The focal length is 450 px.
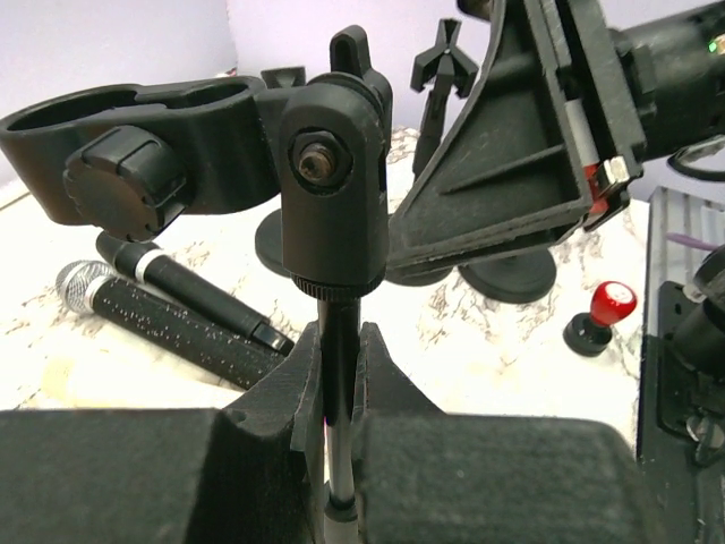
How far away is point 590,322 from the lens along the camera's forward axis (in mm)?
427

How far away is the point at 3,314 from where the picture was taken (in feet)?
1.368

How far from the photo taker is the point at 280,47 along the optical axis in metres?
0.765

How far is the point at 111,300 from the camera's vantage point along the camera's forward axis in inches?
15.41

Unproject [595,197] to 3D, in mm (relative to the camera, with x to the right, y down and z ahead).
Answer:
(86, -30, 166)

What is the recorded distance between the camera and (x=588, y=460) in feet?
0.105

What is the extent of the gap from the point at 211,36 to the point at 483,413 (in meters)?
0.741

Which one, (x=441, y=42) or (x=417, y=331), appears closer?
(x=441, y=42)

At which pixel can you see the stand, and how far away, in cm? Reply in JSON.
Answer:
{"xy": [334, 192], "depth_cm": 7.5}

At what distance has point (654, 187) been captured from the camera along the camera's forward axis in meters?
0.642

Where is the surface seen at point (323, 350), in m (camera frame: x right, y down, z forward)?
(-0.011, 0.018, 0.111)

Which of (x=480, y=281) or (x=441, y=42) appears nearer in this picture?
(x=441, y=42)

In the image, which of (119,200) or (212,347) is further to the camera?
(212,347)

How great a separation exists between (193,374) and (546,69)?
1.167 ft

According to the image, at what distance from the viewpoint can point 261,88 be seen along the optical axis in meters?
0.077

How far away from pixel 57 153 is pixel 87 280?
1.232ft

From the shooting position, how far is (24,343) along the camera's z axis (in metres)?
0.398

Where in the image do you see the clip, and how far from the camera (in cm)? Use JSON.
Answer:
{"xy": [124, 142], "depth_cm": 7.1}

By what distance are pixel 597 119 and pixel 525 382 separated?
298 millimetres
